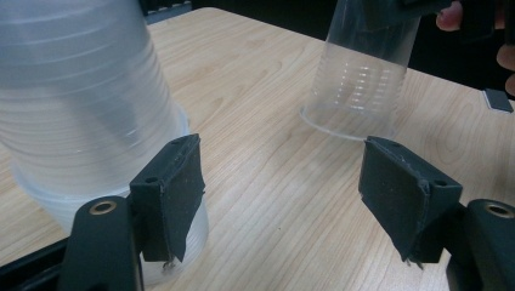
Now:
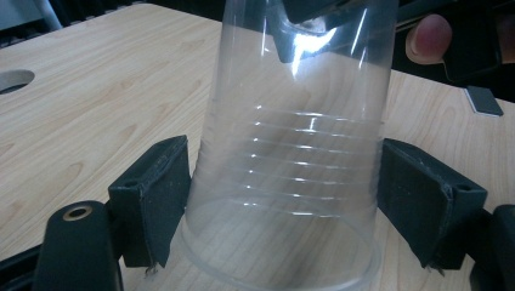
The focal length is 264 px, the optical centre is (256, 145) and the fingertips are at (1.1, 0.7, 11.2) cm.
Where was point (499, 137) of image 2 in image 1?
[507, 127]
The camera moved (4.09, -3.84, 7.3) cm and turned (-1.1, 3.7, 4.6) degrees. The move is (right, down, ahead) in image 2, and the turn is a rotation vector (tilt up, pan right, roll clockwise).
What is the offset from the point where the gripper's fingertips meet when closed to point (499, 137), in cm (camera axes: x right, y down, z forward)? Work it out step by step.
In image 1: (507, 127)
Lens distortion: small
Without the rotation = (507, 127) rotated by (1.1, -3.7, -4.6) degrees = (475, 105)
Parallax in y = 105 - 137 = -32 px
Pixels from centre = 105 - 145 = -40 px
Depth = (focal length · move down - pixels from centre · move ahead) / parallax = (264 · (-3.84) - (-40) · 7.3) / (-32) = (-1013.76 - (-292)) / (-32) = -721.76 / (-32) = 22.6 cm
Right of the camera ≈ 21.1 cm
Down from the camera ≈ -0.7 cm
Offset = (right, down, depth) - fingertips = (21.1, -0.7, 22.6) - (1.1, 0.7, 11.2) = (20.0, -1.4, 11.4) cm
Would the fingertips close on that exact spot? no
